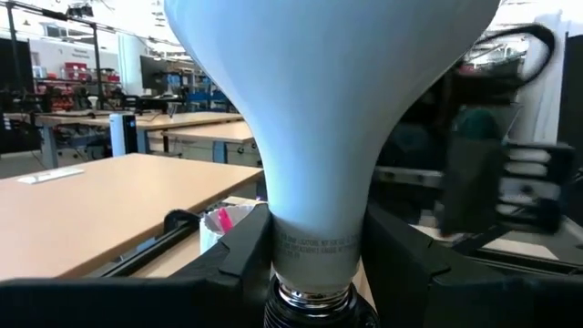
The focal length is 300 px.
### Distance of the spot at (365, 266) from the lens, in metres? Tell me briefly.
From where the picture was taken, the spot at (365, 266) is about 0.095 metres away.

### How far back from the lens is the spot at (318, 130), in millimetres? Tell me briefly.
The spot at (318, 130) appears at a camera distance of 78 millimetres.

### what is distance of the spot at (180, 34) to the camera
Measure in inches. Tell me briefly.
From where the picture was taken, the spot at (180, 34) is about 2.9 inches away.

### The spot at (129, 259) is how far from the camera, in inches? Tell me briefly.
In this image, the depth of the spot at (129, 259) is roughly 18.6 inches.

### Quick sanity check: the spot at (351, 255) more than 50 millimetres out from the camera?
Yep.

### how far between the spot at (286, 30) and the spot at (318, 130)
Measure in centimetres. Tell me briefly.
A string stretched from the spot at (286, 30) to the spot at (318, 130) would measure 2.6 centimetres.

